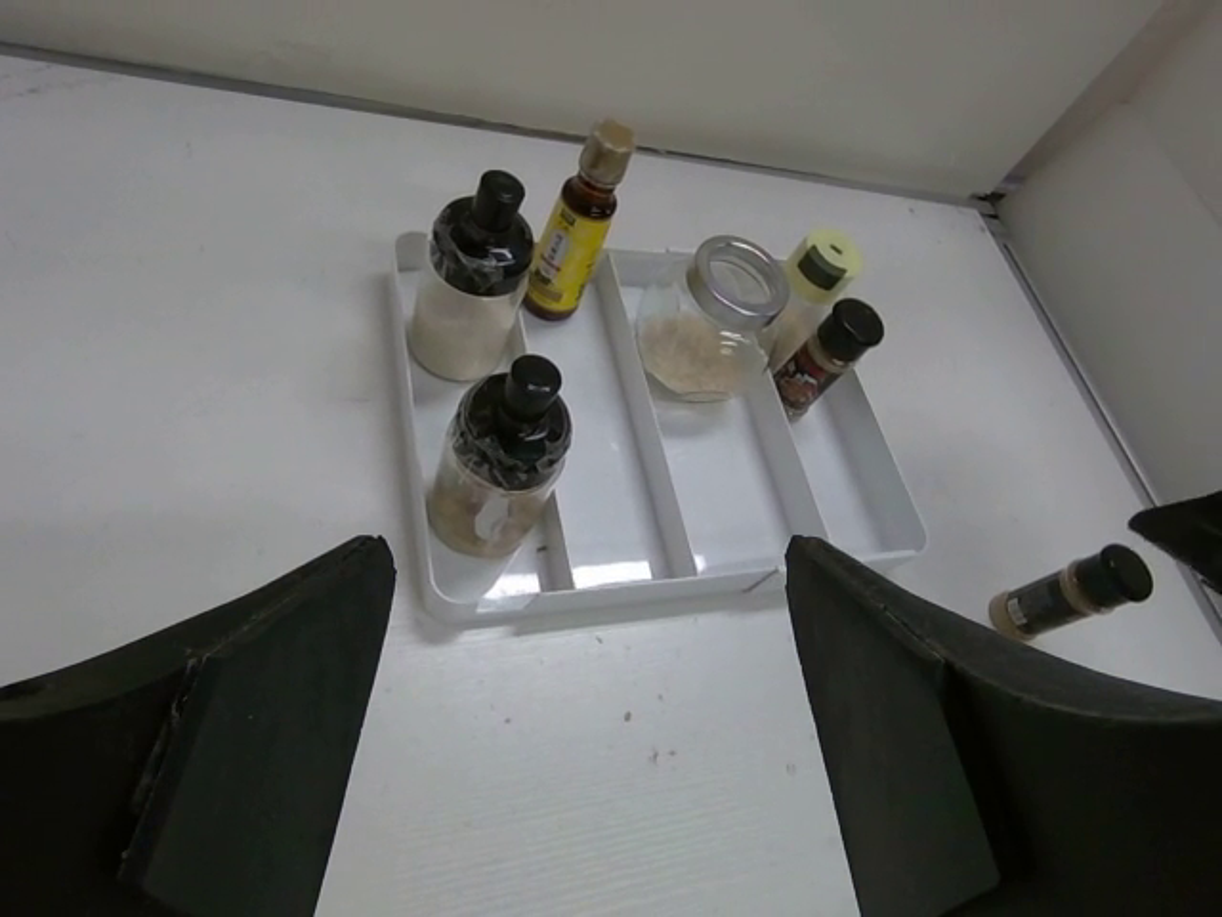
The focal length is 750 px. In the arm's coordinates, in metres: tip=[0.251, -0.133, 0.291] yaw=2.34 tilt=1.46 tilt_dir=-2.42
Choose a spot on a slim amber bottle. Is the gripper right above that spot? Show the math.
Slim amber bottle: at (569, 243)
Spot straight below the gripper: (417, 784)
Error right in the image ≈ 0.046 m
Error up in the image ≈ 0.320 m
Image right, in the arm's axes = (cos(yaw), sin(yaw)) = (cos(2.34), sin(2.34)) = (-0.696, 0.718)
Image up, in the arm's axes = (-sin(yaw), cos(yaw)) = (-0.718, -0.696)
Move = error right × image right + error up × image up = 0.046 × (-0.696, 0.718) + 0.320 × (-0.718, -0.696) = (-0.262, -0.190) m
Goal = tip + move = (0.251, -0.133) + (-0.262, -0.190) = (-0.011, -0.323) m
Length of the move = √((-0.262)² + (-0.190)²) = 0.324 m
Lined up (within 0.02 m)? 0.324 ≥ 0.02, so no
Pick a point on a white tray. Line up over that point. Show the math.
White tray: at (680, 501)
Spot straight below the gripper: (417, 784)
Error right in the image ≈ 0.152 m
Error up in the image ≈ 0.188 m
Image right, in the arm's axes = (cos(yaw), sin(yaw)) = (cos(2.34), sin(2.34)) = (-0.696, 0.718)
Image up, in the arm's axes = (-sin(yaw), cos(yaw)) = (-0.718, -0.696)
Move = error right × image right + error up × image up = 0.152 × (-0.696, 0.718) + 0.188 × (-0.718, -0.696) = (-0.241, -0.022) m
Goal = tip + move = (0.251, -0.133) + (-0.241, -0.022) = (0.010, -0.155) m
Length of the move = √((-0.241)² + (-0.022)²) = 0.242 m
Lined up already (within 0.02 m)? 0.242 ≥ 0.02, so no
